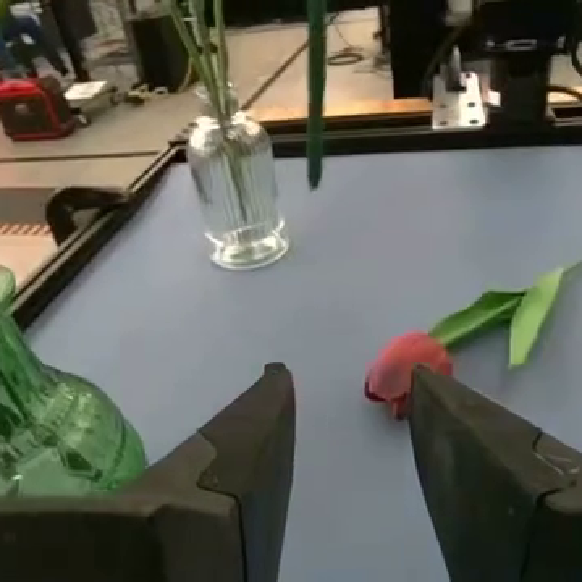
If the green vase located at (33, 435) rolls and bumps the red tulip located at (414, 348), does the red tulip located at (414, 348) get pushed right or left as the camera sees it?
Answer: Right
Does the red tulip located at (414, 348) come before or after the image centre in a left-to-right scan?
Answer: After
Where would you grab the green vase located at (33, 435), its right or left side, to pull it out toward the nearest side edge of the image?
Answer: Left
